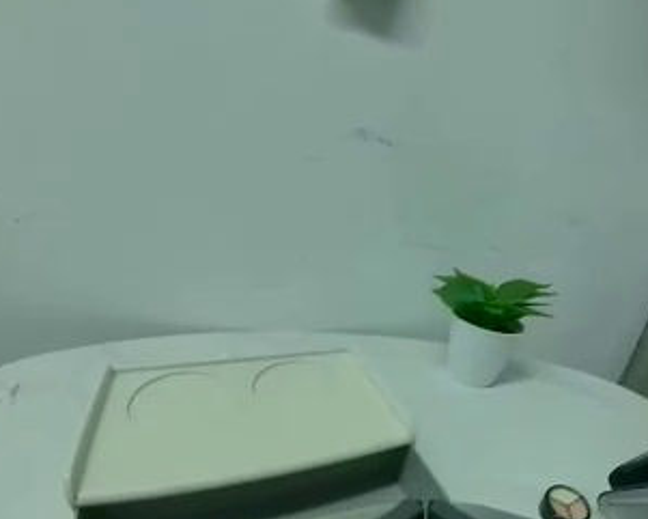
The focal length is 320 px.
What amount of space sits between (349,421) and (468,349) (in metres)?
0.23

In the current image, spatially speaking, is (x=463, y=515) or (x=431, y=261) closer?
(x=463, y=515)

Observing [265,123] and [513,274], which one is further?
[513,274]

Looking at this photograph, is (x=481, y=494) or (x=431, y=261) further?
(x=431, y=261)

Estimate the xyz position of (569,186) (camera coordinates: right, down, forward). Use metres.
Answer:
(0.476, -0.175, 0.544)

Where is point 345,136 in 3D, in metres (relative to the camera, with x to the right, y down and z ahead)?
(0.026, -0.180, 0.484)

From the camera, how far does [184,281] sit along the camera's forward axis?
504mm

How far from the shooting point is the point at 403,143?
0.50m

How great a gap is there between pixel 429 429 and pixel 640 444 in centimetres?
32.8

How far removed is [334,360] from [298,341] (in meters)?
0.19

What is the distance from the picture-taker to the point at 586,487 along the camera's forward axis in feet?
0.70

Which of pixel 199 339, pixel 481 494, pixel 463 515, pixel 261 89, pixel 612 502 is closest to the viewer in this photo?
pixel 463 515

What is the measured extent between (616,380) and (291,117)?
3.864 ft

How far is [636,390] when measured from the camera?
66.9 cm

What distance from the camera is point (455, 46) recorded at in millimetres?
464

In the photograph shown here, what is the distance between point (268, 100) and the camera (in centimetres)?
46.0

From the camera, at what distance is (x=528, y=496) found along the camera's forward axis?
0.22 m

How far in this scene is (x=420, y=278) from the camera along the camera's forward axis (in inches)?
21.78

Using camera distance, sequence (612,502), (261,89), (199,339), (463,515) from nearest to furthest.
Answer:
(463,515)
(612,502)
(261,89)
(199,339)

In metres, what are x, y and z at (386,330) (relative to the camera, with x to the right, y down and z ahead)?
(0.109, 0.126, 0.568)

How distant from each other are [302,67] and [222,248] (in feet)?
0.90

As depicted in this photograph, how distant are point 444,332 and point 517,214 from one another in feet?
0.89

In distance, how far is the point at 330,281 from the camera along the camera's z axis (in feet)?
1.75
